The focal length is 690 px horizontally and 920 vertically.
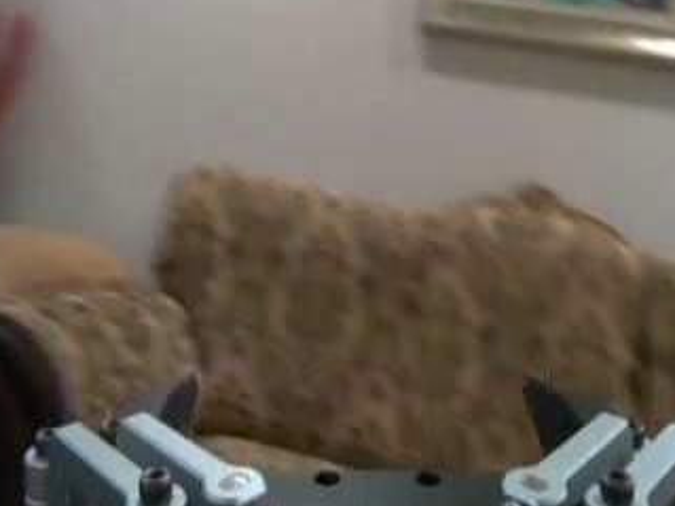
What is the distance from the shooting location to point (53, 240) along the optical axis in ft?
6.463

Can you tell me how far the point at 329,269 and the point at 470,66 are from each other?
667mm

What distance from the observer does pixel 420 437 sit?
1.703 m

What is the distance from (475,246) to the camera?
69.90 inches

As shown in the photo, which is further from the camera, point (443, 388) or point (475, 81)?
point (475, 81)

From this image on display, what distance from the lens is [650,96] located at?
77.02 inches

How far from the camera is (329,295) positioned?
1798mm

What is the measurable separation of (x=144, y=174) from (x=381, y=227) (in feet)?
2.868

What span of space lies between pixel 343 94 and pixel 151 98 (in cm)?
64.9

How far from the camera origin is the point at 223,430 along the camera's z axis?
5.782ft

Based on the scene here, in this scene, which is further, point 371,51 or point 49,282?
point 371,51

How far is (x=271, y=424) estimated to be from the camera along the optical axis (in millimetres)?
1753

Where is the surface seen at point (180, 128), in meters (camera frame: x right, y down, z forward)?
(-0.514, -0.308, 2.229)

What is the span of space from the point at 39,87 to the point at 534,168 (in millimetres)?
1656

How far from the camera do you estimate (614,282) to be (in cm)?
170.2

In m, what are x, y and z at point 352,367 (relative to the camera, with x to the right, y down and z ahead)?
(0.036, 0.212, 1.757)

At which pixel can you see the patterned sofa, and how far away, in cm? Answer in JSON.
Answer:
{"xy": [489, 305], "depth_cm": 173.6}
